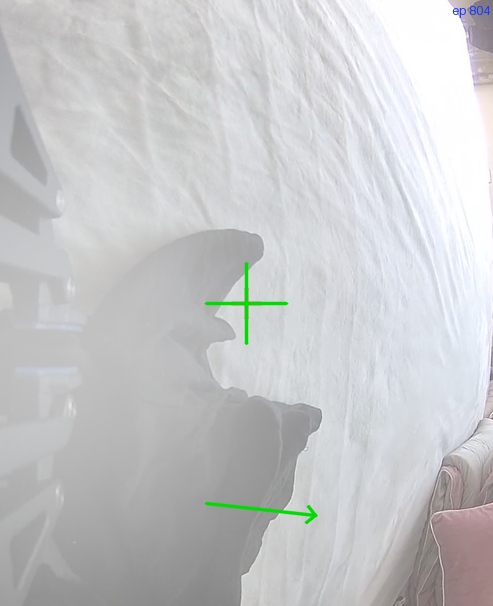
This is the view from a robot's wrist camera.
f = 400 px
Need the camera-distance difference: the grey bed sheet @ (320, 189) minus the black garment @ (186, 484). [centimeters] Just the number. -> 14.9
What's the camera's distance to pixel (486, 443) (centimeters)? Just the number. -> 90.7
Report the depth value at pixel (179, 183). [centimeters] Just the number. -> 22.3
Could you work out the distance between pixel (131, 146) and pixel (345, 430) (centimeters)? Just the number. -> 33.3
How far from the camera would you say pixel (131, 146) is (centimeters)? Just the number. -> 19.8
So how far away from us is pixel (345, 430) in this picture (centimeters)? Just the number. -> 39.4
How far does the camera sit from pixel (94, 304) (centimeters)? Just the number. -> 18.3
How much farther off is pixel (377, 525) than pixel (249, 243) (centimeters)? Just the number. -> 26.4
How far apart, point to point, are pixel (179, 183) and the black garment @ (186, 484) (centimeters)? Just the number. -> 16.4
